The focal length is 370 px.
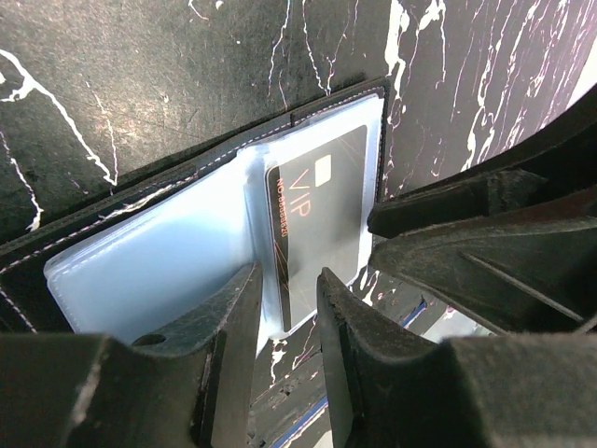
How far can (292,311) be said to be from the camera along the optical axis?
0.545 feet

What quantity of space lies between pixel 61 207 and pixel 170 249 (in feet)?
0.10

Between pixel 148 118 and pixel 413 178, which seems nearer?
pixel 148 118

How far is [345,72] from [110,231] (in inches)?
4.20

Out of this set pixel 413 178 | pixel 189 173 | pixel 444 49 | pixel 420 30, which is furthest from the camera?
pixel 413 178

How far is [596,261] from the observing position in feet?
0.44

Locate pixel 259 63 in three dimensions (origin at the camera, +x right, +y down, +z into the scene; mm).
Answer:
(-10, -52, 115)

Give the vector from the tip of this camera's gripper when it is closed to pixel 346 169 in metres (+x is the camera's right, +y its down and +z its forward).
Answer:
(0.024, -0.042, 0.001)

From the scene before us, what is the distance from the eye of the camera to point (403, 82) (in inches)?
7.15

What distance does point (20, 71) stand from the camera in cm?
7.4

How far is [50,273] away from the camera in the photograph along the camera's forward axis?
89mm

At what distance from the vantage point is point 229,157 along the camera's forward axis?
12.0cm

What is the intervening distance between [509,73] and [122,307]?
32.9 centimetres

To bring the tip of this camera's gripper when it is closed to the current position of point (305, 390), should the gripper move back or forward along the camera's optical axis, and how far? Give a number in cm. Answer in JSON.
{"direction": "forward", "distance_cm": 10.4}

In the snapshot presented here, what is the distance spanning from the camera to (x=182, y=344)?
7.0 cm

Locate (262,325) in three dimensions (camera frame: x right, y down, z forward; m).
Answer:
(-0.013, 0.045, 0.168)

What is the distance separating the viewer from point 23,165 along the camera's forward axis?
80 millimetres

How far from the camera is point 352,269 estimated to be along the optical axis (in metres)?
0.19

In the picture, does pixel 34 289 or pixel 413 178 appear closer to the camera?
pixel 34 289

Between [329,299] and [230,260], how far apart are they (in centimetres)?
4.3

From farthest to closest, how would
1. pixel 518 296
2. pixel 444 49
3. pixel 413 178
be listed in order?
pixel 413 178 → pixel 444 49 → pixel 518 296

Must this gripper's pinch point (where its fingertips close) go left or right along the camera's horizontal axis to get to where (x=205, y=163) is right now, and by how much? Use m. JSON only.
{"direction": "left", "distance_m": 0.025}

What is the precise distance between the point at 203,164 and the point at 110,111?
0.03m

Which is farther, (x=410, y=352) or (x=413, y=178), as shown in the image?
(x=413, y=178)

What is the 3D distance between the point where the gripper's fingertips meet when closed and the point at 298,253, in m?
0.009

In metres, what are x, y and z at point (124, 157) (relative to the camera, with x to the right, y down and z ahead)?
(-0.044, -0.018, 0.096)

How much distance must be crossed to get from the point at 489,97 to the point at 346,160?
201mm
